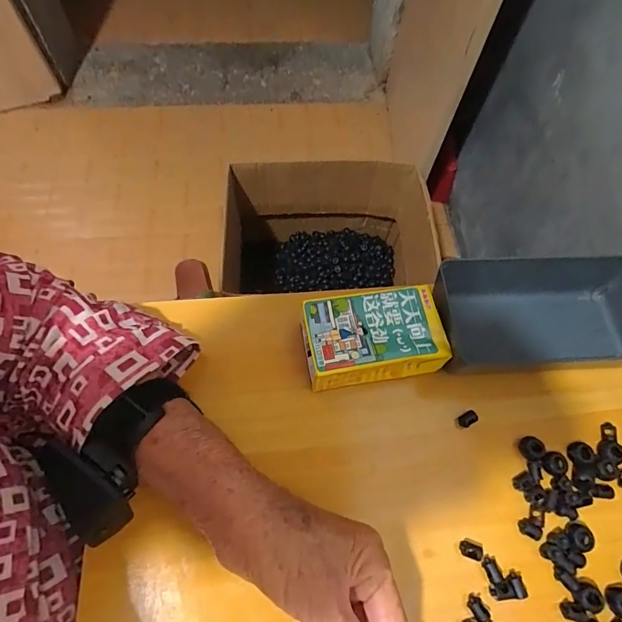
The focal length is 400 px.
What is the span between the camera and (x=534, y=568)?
0.283m

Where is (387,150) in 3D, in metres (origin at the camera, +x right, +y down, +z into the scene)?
(0.265, -0.553, 1.386)

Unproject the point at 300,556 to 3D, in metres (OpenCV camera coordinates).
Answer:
(-0.005, 0.126, 0.207)

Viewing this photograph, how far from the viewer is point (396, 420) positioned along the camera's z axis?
1.052 ft

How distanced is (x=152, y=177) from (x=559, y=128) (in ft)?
2.987

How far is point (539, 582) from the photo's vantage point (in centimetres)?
28.0

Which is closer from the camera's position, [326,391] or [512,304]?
[326,391]

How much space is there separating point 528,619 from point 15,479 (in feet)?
1.138

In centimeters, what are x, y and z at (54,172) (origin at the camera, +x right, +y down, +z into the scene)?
(-68.0, -36.6, 106.5)

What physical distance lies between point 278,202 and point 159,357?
60.3cm

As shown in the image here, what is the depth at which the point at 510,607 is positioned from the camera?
10.69 inches

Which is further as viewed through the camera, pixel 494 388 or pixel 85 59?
pixel 85 59

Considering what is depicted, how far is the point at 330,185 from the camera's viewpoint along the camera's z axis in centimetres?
79.8

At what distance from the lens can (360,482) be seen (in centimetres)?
30.2

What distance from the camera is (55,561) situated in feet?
0.880

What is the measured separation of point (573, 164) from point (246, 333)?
0.596 metres

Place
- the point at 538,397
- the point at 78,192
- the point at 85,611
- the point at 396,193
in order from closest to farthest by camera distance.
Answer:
the point at 85,611, the point at 538,397, the point at 396,193, the point at 78,192

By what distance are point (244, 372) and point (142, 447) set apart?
103 mm

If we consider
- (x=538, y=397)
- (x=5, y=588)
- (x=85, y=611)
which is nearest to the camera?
(x=5, y=588)

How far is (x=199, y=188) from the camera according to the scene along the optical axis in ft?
3.527

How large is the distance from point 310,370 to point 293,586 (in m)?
0.156

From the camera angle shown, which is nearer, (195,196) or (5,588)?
(5,588)

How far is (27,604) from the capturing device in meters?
0.233
